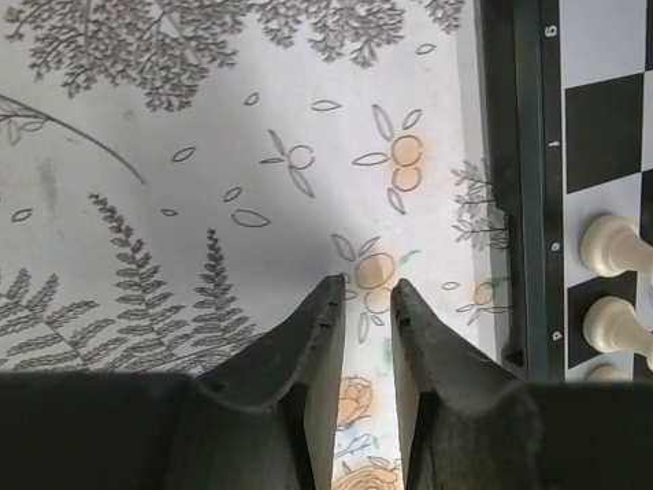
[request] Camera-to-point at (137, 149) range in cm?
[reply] 12.8 centimeters
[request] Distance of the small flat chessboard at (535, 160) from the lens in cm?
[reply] 15.0 centimeters
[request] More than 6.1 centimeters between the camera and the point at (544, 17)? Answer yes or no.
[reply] yes
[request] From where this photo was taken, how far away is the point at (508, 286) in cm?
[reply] 17.8 centimeters
